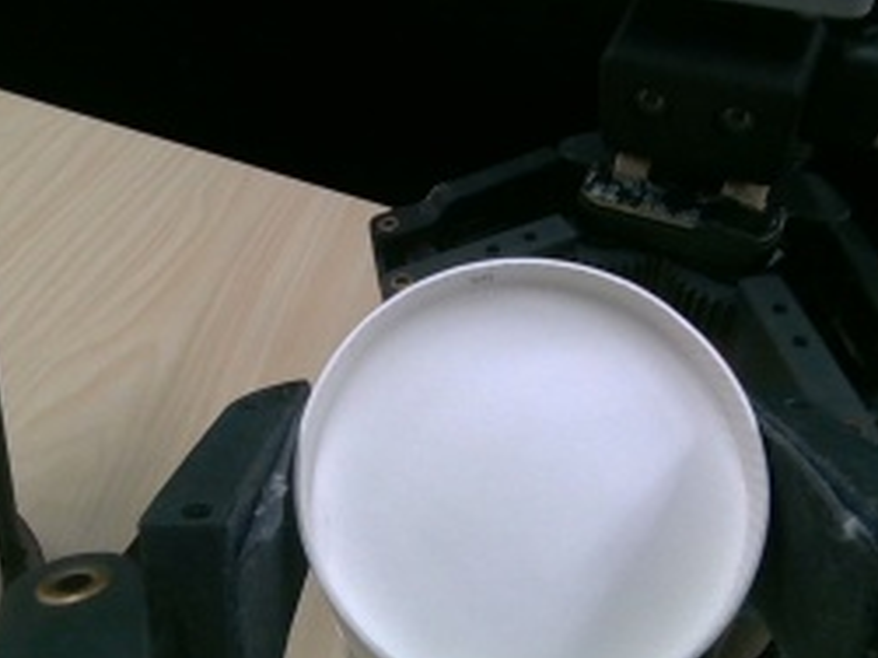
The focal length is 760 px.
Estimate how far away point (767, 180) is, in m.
0.169
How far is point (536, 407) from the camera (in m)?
0.086
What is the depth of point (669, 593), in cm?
8.1
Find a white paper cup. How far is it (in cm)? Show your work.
Location: (533, 484)
Edges: (341, 629), (715, 352)
Apparent size = √((715 - 341)² + (629 - 352)²) = 465 px
Physical size ≈ 5.1 cm
Distance from the camera = focal length · physical size / apparent size = 760 · 5.1 / 465 = 8.3 cm
